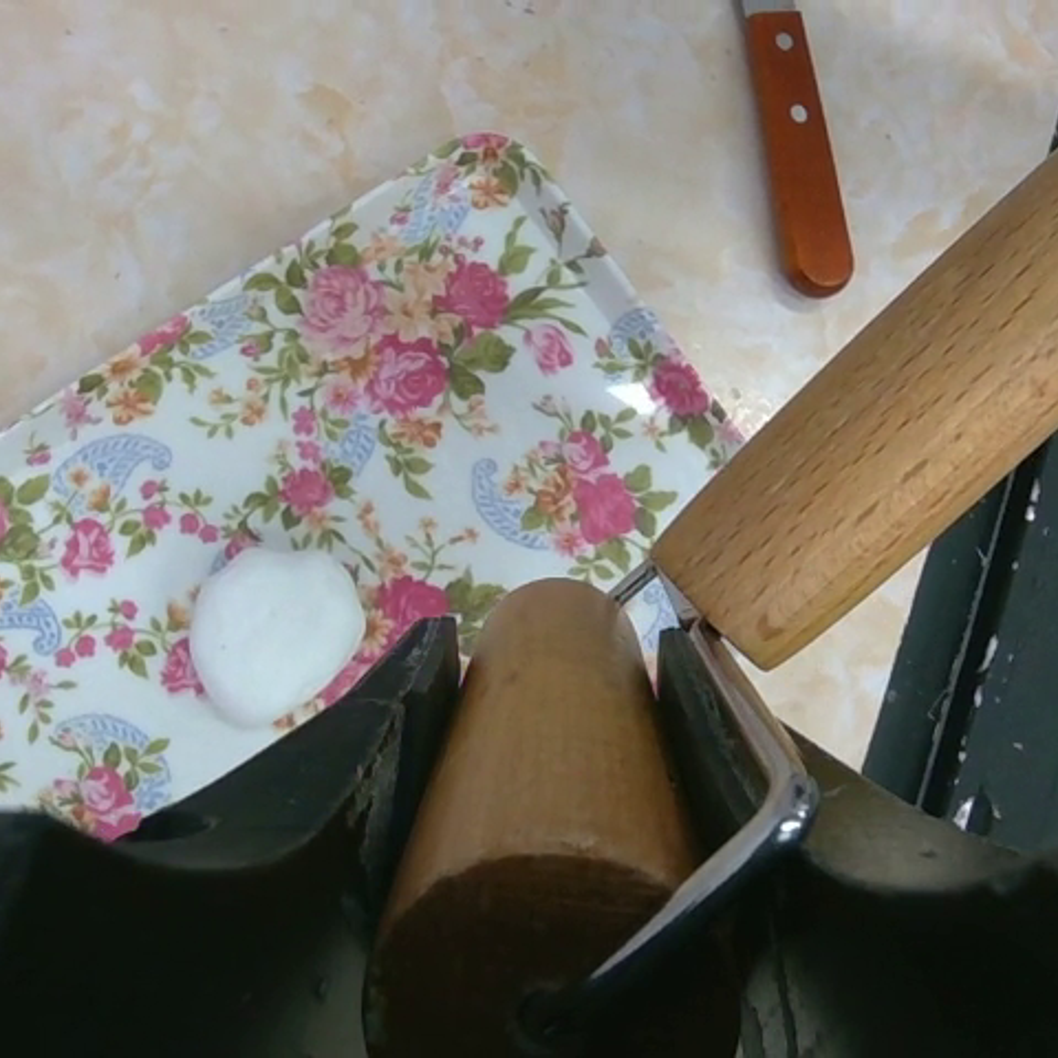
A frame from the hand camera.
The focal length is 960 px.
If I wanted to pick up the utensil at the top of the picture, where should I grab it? By its reddish-brown handle.
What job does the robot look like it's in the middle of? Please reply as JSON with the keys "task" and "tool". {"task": "flattening a white dough-like lump", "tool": "wooden roller"}
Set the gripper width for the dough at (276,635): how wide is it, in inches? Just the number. 2.4
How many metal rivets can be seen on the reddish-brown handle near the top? Two rivets can be seen on that handle.
